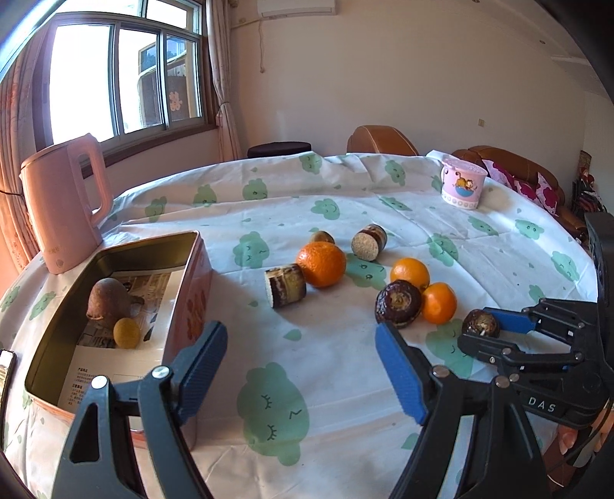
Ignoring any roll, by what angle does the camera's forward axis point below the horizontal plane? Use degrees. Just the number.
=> 34
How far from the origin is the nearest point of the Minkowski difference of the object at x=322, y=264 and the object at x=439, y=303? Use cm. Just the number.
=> 7.3
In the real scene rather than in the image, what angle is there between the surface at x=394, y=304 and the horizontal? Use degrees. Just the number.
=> 25
